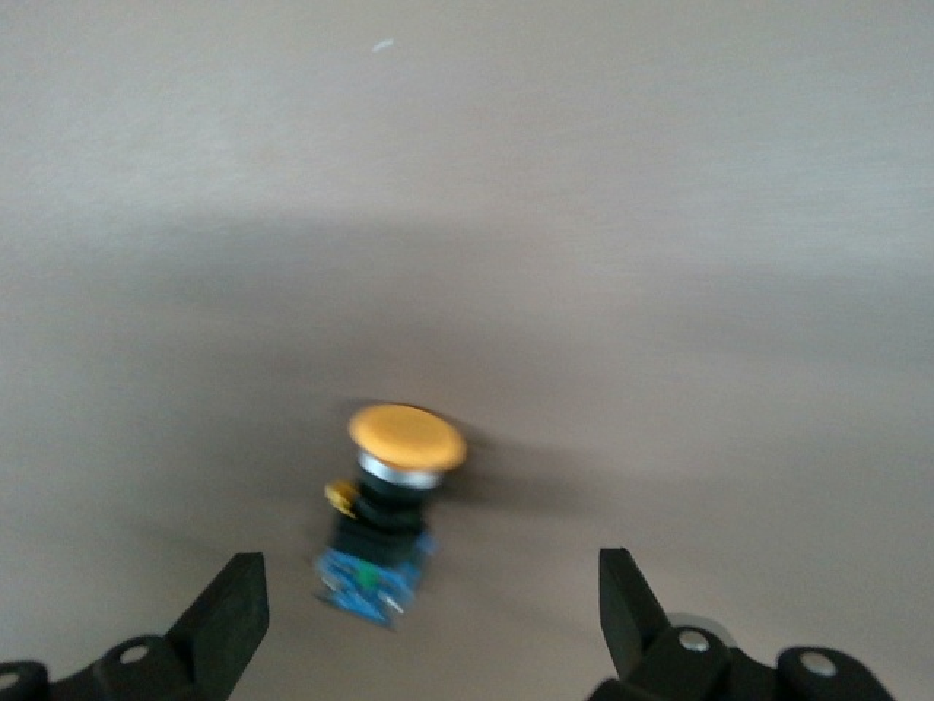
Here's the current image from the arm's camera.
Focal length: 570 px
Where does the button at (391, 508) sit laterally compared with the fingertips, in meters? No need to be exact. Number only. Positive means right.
-0.02
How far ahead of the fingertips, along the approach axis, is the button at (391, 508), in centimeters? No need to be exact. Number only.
4
